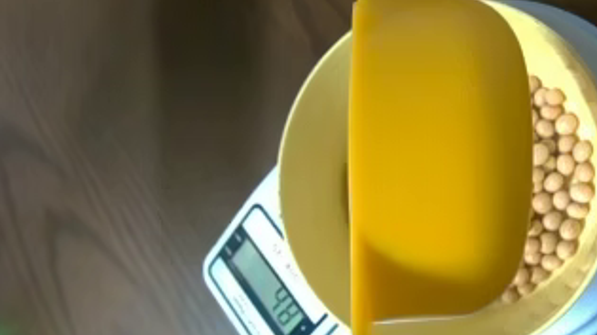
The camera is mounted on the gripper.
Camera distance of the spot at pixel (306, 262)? Somewhere near 22.3 centimetres.
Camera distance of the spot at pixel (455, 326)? Somewhere near 21.1 centimetres.
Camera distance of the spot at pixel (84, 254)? Somewhere near 41.5 centimetres.
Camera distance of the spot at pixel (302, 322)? Somewhere near 29.6 centimetres.
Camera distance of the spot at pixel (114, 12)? Somewhere near 41.2 centimetres.
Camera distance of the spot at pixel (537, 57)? Somewhere near 19.8 centimetres.
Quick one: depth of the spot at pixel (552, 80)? Roughly 20.6 centimetres.
